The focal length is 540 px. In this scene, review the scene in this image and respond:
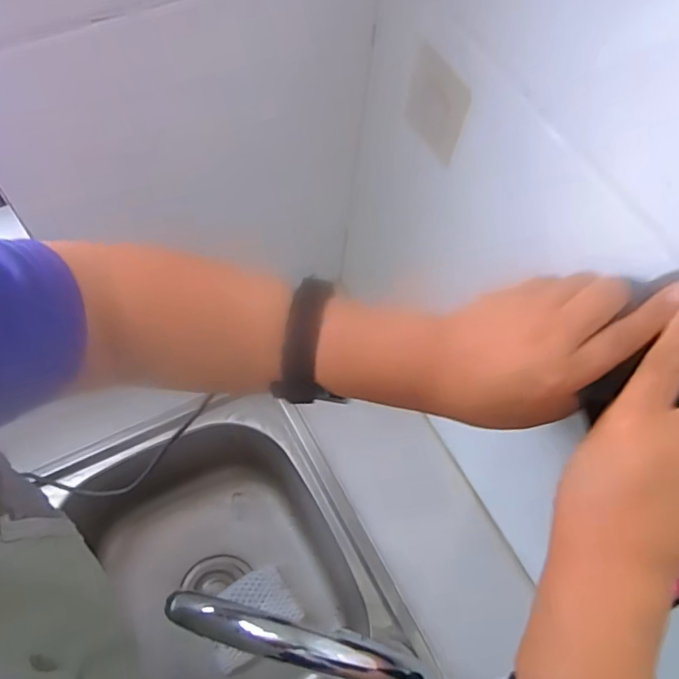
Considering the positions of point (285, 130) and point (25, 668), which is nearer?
point (25, 668)

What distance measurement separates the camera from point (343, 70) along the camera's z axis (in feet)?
1.587

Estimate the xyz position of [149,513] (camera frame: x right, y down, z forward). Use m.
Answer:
(-0.268, 0.247, 0.716)

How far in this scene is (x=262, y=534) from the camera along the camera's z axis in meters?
0.733

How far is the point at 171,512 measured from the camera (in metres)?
0.724

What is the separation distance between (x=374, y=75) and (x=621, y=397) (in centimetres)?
34.6

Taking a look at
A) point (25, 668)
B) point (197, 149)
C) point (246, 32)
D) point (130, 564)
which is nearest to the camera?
point (25, 668)

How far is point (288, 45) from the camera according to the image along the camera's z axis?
17.98 inches

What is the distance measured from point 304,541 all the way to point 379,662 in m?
0.464

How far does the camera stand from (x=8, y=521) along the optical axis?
0.239m

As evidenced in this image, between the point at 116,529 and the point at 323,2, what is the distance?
640 mm

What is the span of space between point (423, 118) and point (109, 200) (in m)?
0.299

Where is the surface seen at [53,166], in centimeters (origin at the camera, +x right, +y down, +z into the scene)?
(-25.0, -14.6, 48.4)

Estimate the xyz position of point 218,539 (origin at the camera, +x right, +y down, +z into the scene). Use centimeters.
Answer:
(-17.4, 28.7, 72.6)

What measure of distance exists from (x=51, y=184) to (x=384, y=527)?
1.612 feet

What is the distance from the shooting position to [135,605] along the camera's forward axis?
66.5 centimetres

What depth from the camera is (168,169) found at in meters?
0.522

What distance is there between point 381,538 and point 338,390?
34.7 centimetres

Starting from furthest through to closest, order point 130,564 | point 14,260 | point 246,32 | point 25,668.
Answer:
point 130,564
point 246,32
point 14,260
point 25,668

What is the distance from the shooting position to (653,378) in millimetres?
284

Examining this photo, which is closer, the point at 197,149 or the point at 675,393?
the point at 675,393

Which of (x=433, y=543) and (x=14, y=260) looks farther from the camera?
(x=433, y=543)

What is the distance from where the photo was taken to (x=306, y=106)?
503 mm
